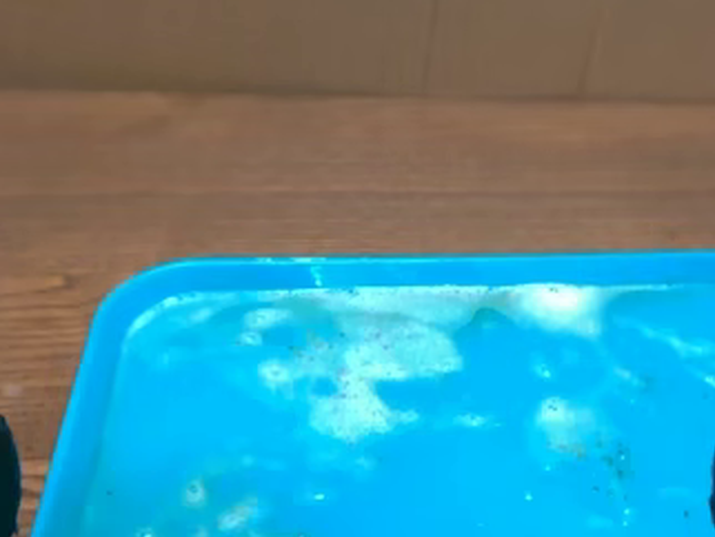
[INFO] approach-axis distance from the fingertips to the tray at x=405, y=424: 16 cm
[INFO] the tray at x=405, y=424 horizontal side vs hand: Right
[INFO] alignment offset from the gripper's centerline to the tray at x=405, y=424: 2 cm right and 15 cm down
